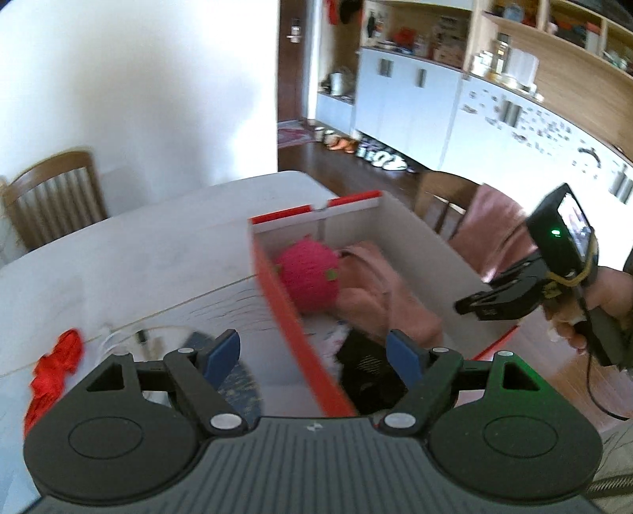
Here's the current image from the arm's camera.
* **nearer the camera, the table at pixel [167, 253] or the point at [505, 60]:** The table at pixel [167, 253]
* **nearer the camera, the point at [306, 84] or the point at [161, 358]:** The point at [161, 358]
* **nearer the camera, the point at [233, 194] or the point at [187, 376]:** The point at [187, 376]
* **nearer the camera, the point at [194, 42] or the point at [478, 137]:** The point at [194, 42]
